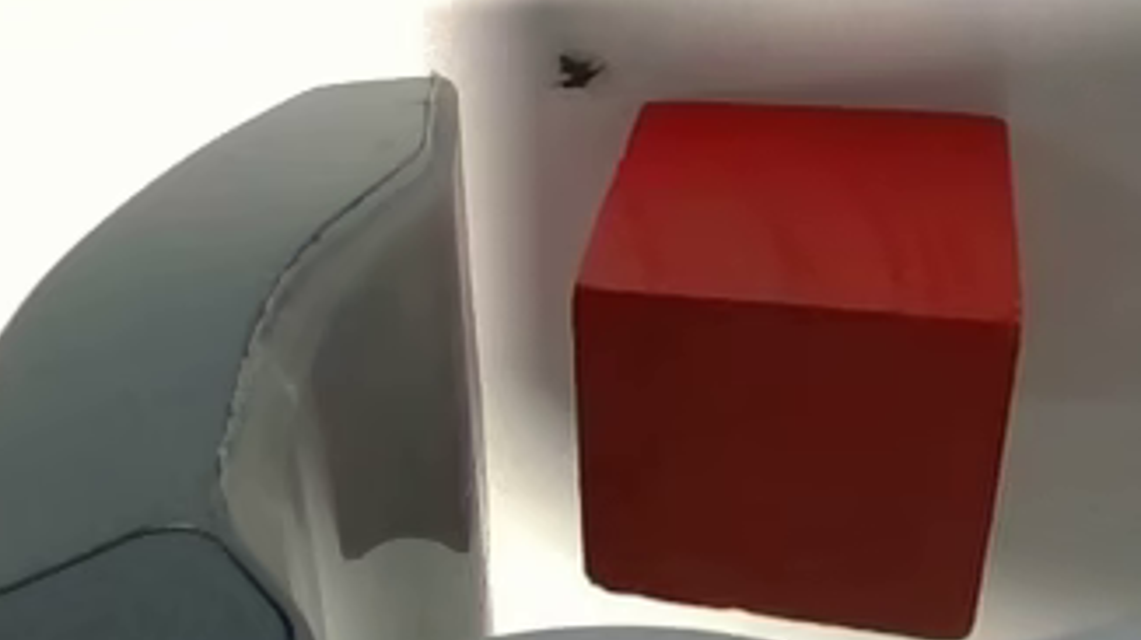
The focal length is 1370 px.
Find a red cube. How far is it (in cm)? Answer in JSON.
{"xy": [803, 361], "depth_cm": 12.1}
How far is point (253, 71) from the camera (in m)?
0.174
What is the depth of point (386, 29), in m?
0.166
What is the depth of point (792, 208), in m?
0.133
